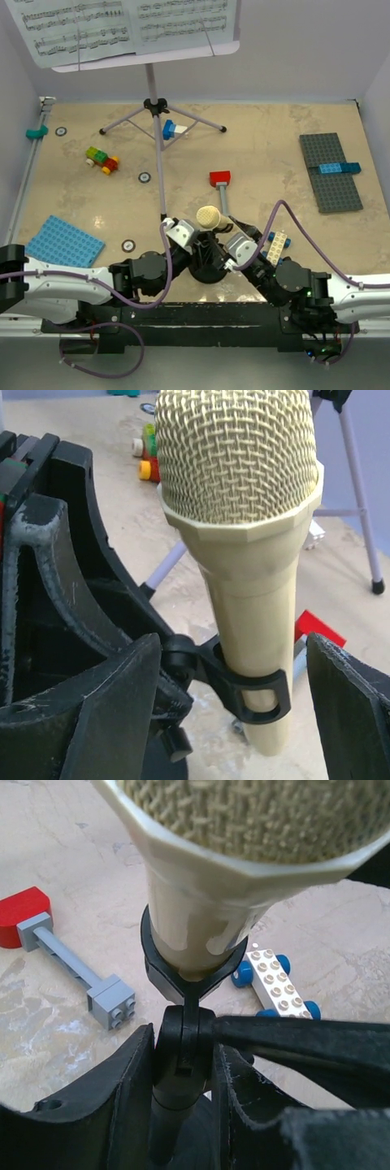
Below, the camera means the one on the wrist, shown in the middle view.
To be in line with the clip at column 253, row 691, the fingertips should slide 1.1 cm right.
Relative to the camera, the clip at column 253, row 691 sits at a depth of 16.9 cm.
